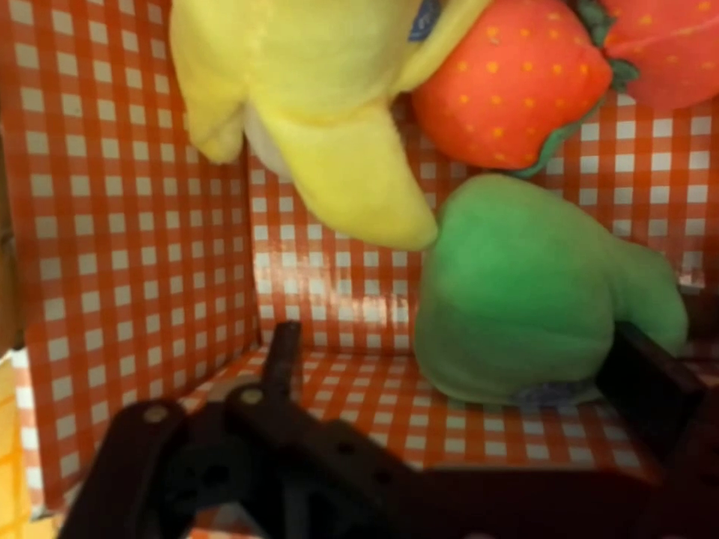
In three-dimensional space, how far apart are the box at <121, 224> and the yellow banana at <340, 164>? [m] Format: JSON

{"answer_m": 0.068}

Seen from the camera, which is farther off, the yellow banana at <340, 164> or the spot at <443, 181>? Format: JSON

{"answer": "spot at <443, 181>"}

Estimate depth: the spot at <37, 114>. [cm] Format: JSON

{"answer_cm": 13.7}

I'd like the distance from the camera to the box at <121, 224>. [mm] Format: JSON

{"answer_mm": 158}

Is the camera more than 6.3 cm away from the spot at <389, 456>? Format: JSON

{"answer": true}

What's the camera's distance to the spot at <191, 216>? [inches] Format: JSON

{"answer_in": 7.2}

